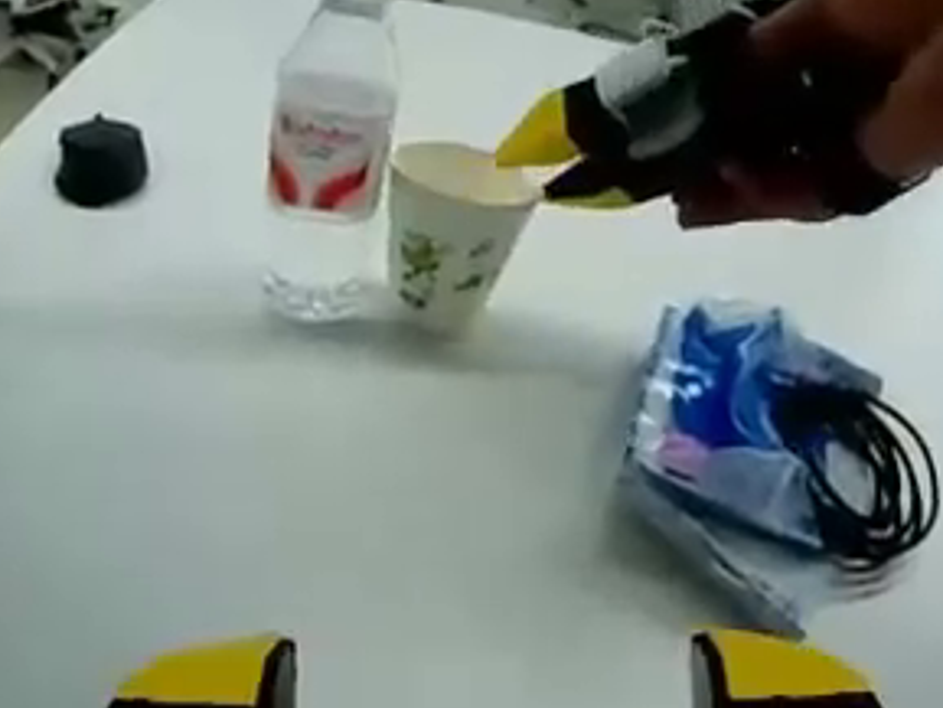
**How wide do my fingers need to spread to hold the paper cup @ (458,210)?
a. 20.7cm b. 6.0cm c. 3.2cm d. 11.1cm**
b.

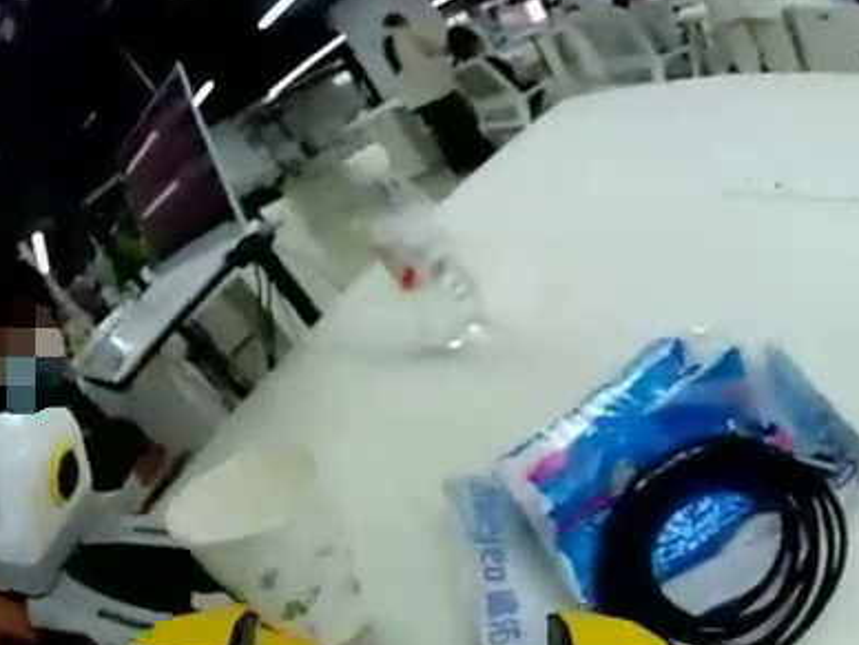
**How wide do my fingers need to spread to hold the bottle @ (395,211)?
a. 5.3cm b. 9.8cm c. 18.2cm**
a.

